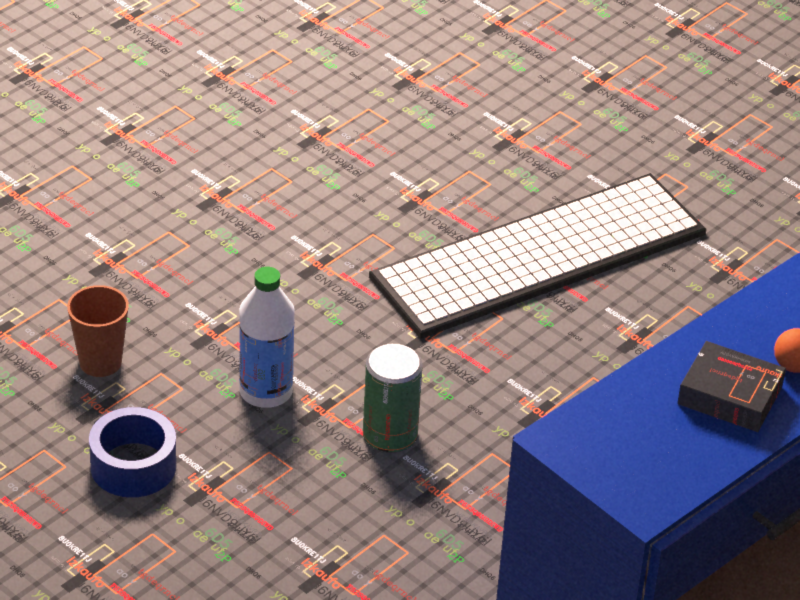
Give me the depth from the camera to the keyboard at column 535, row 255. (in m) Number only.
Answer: 3.32
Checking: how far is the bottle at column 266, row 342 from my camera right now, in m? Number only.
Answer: 3.05
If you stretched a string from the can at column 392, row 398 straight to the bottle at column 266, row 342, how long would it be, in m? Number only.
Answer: 0.17
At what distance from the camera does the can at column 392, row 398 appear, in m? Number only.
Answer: 3.01
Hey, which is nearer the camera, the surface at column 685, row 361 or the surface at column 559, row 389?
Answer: surface at column 685, row 361
